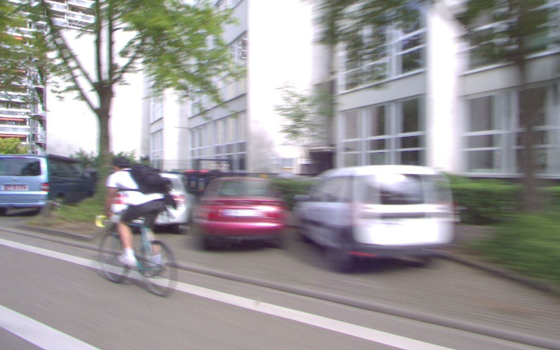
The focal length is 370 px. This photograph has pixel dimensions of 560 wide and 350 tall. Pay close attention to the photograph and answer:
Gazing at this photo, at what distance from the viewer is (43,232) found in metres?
9.40

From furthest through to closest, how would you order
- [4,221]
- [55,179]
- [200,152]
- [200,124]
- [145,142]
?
[145,142]
[200,152]
[200,124]
[55,179]
[4,221]

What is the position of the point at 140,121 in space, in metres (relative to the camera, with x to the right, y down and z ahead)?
(-11.77, -4.36, 32.73)

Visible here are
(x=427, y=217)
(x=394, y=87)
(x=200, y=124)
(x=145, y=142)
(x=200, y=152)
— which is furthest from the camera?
(x=145, y=142)

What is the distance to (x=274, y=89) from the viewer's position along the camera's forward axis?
18279 mm

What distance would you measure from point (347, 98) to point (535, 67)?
11.5 m

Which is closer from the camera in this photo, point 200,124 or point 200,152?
point 200,124

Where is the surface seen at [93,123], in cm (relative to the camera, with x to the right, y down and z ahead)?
(-1483, -398, 3117)

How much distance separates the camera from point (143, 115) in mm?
32805

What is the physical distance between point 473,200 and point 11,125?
79000 millimetres

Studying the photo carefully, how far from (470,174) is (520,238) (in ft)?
27.5

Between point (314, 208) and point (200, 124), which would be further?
point (200, 124)

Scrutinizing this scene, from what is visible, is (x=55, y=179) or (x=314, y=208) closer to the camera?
(x=314, y=208)

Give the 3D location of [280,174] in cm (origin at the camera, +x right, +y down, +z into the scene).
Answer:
(7, -4, 1497)

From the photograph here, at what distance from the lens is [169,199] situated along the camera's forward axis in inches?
185

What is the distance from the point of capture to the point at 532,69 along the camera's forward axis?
234 inches

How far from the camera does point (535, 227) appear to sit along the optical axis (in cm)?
562

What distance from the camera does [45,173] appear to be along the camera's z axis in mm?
12828

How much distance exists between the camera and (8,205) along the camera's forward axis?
1212cm

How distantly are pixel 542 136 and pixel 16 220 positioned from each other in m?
13.3

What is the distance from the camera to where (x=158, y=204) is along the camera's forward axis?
14.9ft

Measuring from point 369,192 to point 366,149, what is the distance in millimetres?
11334

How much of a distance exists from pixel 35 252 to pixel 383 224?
6385mm
